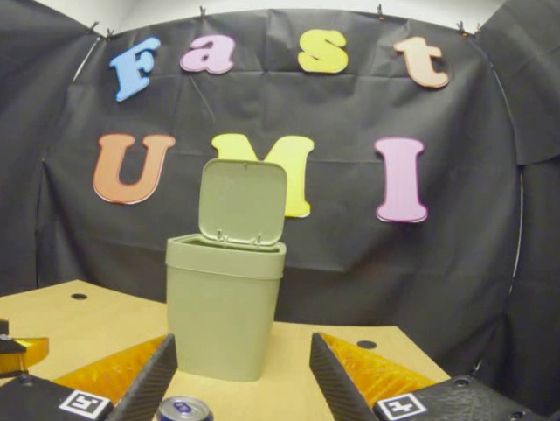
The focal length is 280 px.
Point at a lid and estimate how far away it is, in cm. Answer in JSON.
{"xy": [243, 188], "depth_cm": 61.7}
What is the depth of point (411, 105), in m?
0.77
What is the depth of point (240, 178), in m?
0.61
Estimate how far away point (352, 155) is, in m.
0.84
